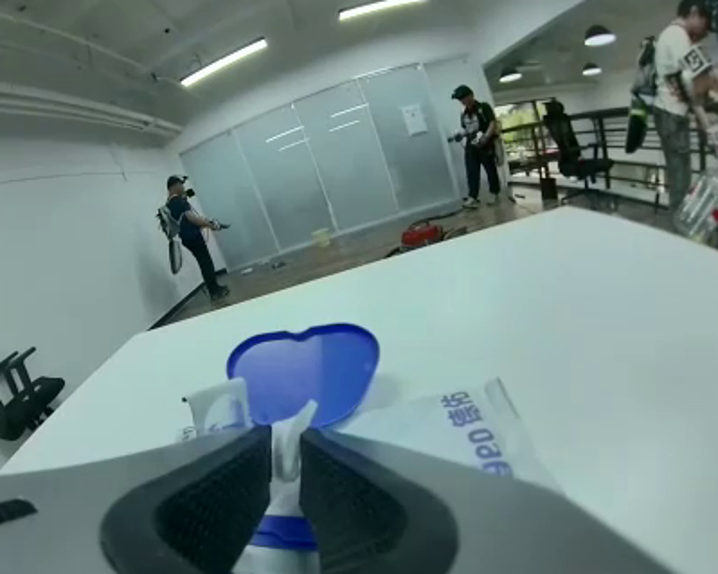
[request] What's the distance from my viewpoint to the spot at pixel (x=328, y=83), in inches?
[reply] I'd estimate 146.5 inches.
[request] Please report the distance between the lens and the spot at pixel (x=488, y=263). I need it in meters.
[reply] I'd say 0.352 meters.
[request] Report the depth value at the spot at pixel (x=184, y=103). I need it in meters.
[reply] 3.484 meters from the camera.
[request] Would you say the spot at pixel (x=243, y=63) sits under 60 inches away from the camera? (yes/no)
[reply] no
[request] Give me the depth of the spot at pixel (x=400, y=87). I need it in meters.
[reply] It's roughly 3.853 meters from the lens.
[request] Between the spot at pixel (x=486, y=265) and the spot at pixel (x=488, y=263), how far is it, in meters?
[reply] Best guess: 0.006 meters.
